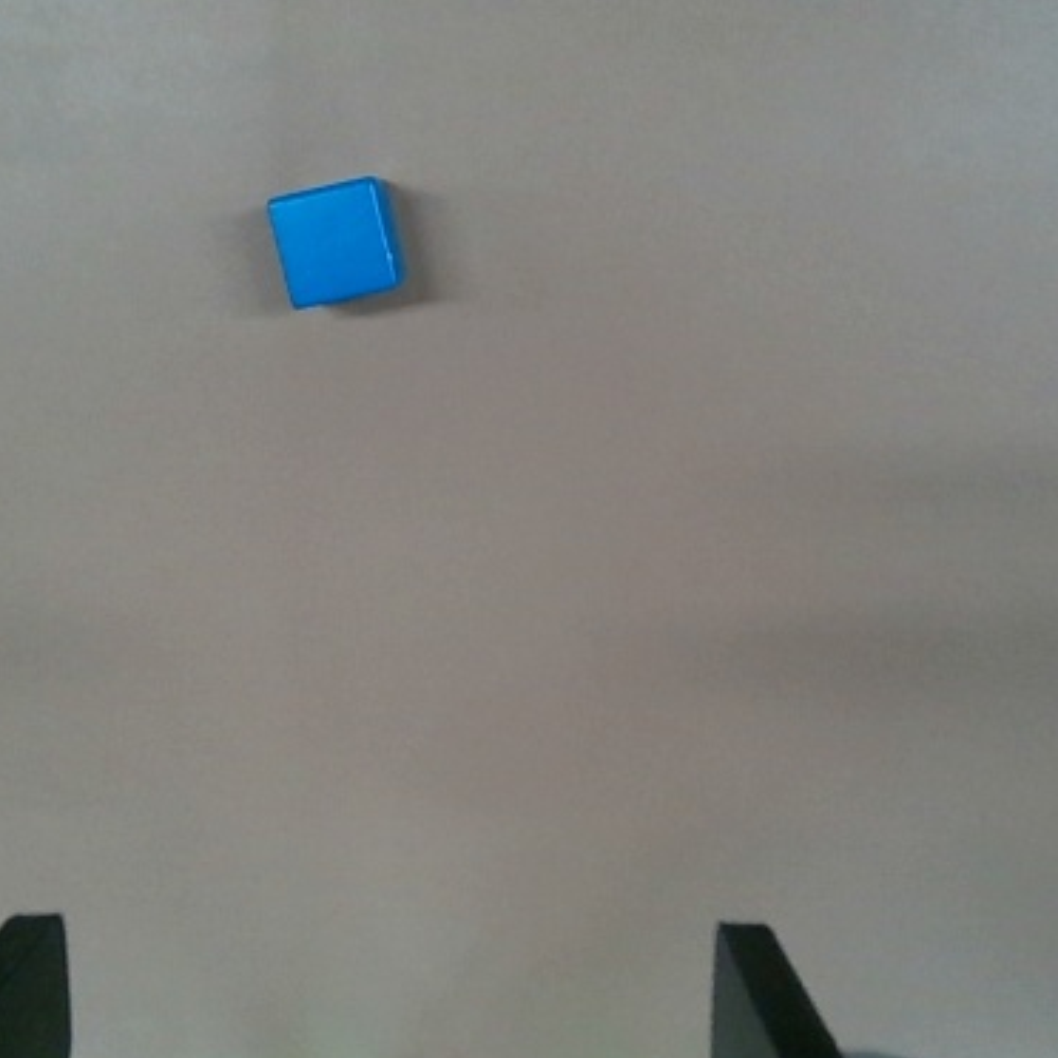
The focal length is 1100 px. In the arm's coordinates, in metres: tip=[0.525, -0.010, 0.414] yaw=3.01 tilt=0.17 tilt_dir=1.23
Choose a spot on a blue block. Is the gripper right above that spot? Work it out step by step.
Blue block: at (334, 231)
Going straight down, the gripper lands at: (474, 439)
Error right in the picture ≈ -0.060 m
Error up in the picture ≈ 0.103 m
Picture right, in the arm's axes = (cos(yaw), sin(yaw)) = (cos(3.01), sin(3.01)) = (-0.991, 0.131)
Picture up, in the arm's axes = (-sin(yaw), cos(yaw)) = (-0.131, -0.991)
Move = error right × picture right + error up × picture up = -0.060 × (-0.991, 0.131) + 0.103 × (-0.131, -0.991) = (0.046, -0.110) m
Target = tip + move = (0.525, -0.010) + (0.046, -0.110) = (0.571, -0.120) m
Distance to move = √(0.046² + (-0.110)²) = 0.119 m
Lined up (within 0.02 m)? 0.119 ≥ 0.02, so no
